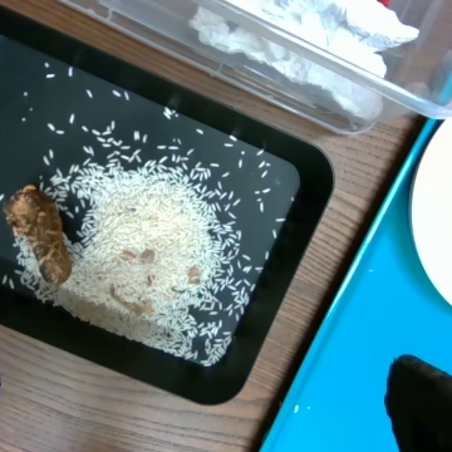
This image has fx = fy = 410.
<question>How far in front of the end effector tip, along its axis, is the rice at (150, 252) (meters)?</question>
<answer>About 0.185 meters</answer>
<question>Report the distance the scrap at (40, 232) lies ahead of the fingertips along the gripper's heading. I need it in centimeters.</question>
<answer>About 16.7 centimeters</answer>
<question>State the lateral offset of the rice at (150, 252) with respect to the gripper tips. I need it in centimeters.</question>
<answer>Left 3.1 centimeters</answer>
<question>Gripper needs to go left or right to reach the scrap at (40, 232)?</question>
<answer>Left</answer>
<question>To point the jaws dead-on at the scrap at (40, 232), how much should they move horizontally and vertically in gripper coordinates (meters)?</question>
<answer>Left 0.100 meters, down 0.049 meters</answer>
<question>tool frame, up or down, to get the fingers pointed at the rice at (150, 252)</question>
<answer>Down</answer>
